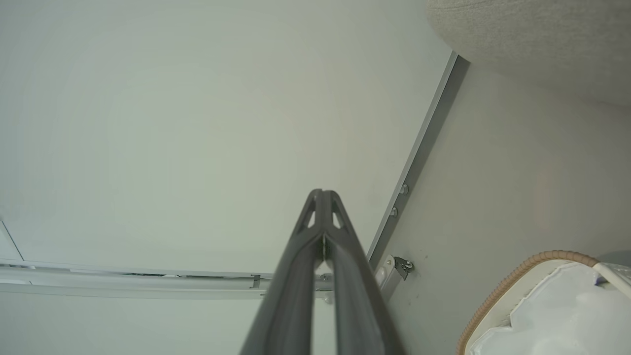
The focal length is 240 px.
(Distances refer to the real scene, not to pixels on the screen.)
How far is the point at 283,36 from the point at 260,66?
3.33 inches

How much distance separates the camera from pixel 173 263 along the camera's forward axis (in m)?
0.822

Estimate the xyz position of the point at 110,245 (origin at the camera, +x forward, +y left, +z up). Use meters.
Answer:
(0.750, 0.650, -0.220)

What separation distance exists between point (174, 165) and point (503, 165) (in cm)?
79.6

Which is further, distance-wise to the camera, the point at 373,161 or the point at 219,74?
the point at 373,161

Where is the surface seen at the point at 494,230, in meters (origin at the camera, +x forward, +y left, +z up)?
(0.515, -0.390, -0.118)

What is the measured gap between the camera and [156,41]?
50.6 centimetres

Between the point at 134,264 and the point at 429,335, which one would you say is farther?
the point at 134,264

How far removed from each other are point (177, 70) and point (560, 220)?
2.648 ft

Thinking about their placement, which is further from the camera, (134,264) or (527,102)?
(134,264)

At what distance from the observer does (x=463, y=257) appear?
588mm

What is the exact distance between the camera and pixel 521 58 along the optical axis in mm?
222

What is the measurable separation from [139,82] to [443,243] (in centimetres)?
85.8

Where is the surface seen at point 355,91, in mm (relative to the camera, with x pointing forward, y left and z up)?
(611, -103, 214)

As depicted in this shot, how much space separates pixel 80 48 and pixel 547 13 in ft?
2.475

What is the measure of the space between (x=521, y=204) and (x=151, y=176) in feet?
2.872

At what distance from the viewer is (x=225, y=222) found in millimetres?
767

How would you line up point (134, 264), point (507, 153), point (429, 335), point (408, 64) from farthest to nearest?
1. point (134, 264)
2. point (429, 335)
3. point (408, 64)
4. point (507, 153)

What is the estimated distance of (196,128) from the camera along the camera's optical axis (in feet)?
2.000

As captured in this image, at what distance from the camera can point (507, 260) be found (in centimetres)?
47.9

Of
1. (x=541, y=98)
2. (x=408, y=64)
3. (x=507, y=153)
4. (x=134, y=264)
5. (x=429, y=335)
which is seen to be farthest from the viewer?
(x=134, y=264)

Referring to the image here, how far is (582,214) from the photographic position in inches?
14.38

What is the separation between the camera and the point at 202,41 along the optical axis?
0.519 meters
